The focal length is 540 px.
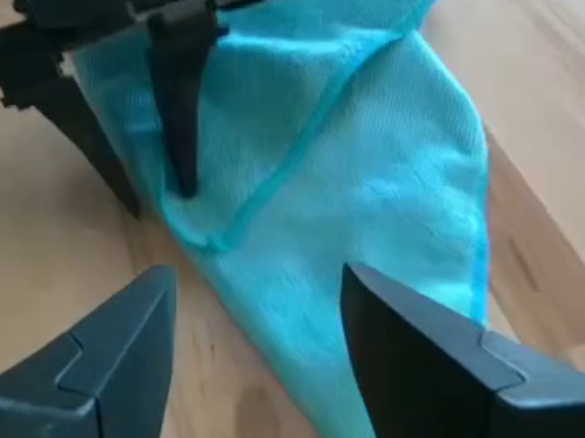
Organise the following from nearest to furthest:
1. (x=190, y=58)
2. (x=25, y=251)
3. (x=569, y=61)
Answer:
(x=190, y=58)
(x=25, y=251)
(x=569, y=61)

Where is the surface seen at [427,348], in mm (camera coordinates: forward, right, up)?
(76, 18, -17)

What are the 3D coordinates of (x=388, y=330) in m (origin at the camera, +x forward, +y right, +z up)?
(0.087, 0.014, -0.017)

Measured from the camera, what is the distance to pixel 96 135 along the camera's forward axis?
0.673ft

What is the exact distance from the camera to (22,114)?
273 millimetres

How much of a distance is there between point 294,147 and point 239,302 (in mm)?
77

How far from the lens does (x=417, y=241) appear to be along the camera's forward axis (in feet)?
0.796

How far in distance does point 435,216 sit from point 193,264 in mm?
109

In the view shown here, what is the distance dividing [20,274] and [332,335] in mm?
141

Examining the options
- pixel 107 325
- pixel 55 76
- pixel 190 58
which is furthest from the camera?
pixel 190 58

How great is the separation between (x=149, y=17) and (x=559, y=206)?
0.200 metres

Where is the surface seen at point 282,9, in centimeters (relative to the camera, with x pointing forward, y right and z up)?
(25.6, -0.5, 10.2)

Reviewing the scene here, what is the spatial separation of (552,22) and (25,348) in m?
0.328

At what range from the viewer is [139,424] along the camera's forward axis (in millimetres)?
74

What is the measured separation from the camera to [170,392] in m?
0.210

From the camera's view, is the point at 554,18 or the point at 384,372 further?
the point at 554,18

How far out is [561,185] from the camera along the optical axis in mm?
269

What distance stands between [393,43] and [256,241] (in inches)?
5.10

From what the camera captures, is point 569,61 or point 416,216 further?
point 569,61

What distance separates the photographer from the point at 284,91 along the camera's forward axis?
248 millimetres

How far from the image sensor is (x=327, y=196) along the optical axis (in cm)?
24.8

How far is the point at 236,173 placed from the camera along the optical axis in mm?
244

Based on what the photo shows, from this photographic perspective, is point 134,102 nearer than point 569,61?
Yes
